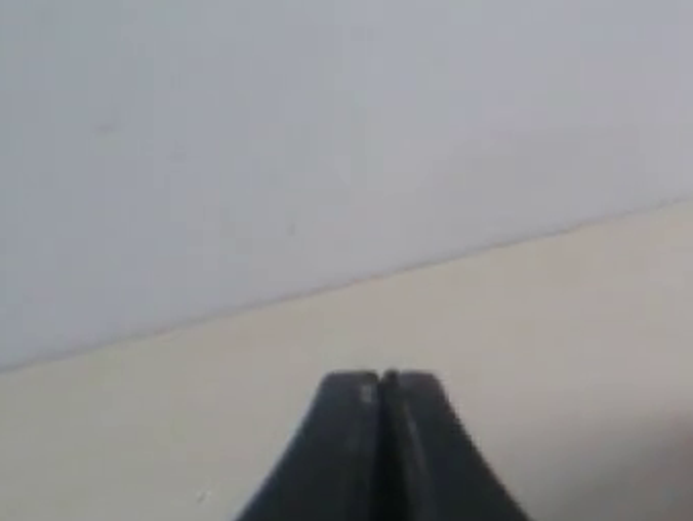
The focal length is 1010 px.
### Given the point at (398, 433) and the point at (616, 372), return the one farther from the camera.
Farther: the point at (616, 372)

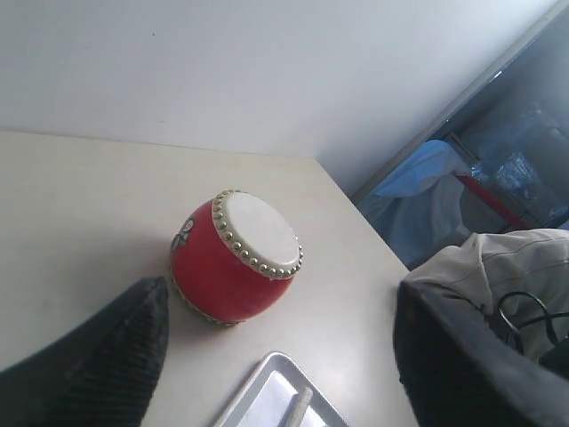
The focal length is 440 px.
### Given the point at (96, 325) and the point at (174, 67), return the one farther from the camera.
Farther: the point at (174, 67)

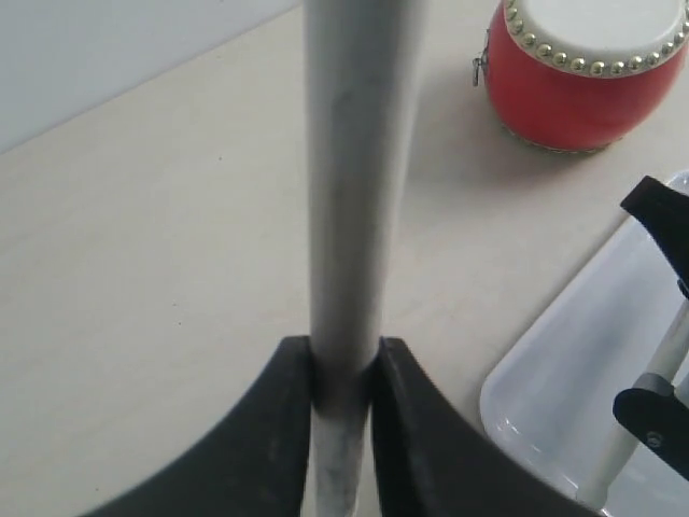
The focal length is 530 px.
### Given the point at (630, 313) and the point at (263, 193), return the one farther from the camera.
Farther: the point at (263, 193)

